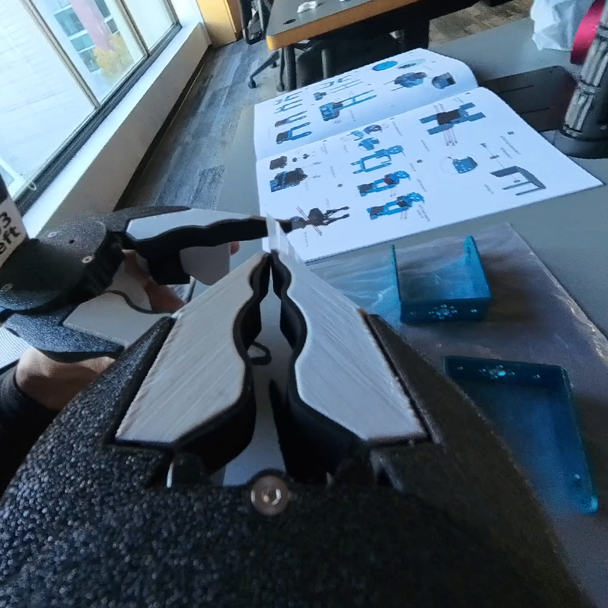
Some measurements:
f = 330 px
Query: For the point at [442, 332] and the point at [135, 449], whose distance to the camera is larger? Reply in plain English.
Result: Out of the point at [442, 332] and the point at [135, 449], the one further from the camera is the point at [442, 332].
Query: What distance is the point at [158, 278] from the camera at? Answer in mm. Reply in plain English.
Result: The z-distance from the camera to the point at [158, 278] is 216 millimeters.
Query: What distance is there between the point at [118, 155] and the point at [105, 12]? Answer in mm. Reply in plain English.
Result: Between the point at [118, 155] and the point at [105, 12], the distance is 1625 millimeters.
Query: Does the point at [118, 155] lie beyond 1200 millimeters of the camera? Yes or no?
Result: Yes
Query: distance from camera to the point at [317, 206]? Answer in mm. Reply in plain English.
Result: In camera coordinates, the point at [317, 206] has a depth of 351 millimeters.
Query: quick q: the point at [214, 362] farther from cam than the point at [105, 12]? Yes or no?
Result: No
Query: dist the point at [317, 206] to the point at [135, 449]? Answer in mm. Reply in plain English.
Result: The segment joining the point at [317, 206] and the point at [135, 449] has a length of 322 millimeters.
